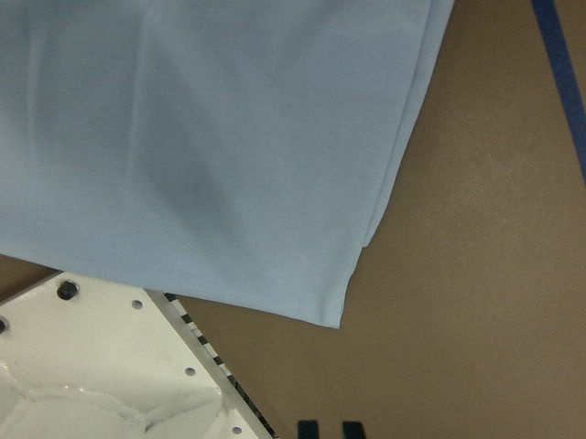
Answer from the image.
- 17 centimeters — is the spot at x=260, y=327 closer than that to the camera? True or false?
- false
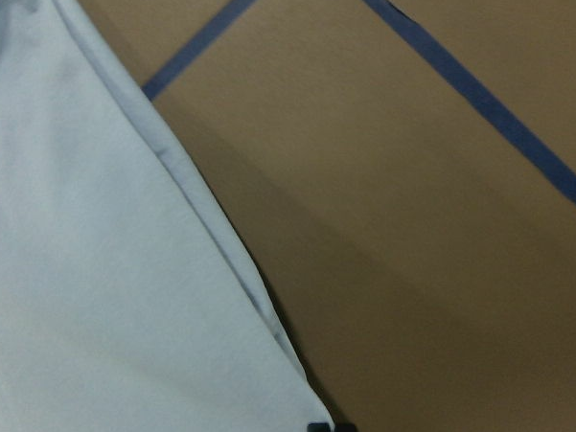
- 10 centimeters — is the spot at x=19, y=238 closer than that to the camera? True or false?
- false
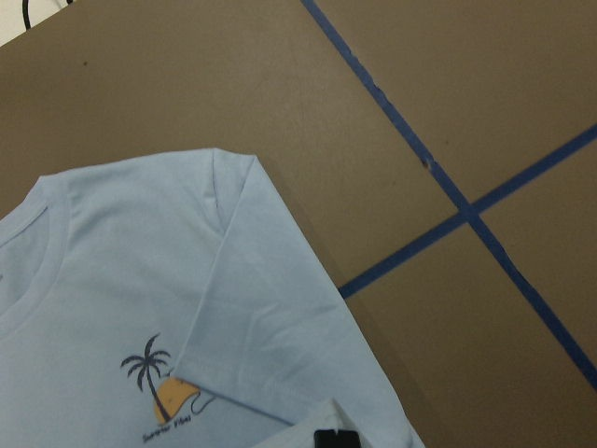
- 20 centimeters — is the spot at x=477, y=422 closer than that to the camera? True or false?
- false
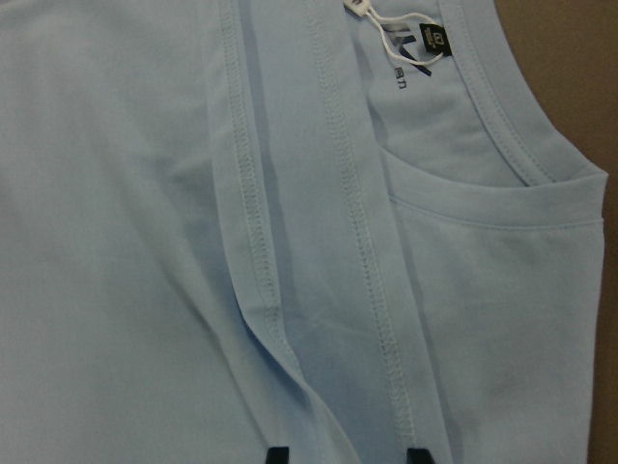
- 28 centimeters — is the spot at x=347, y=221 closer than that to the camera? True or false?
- true
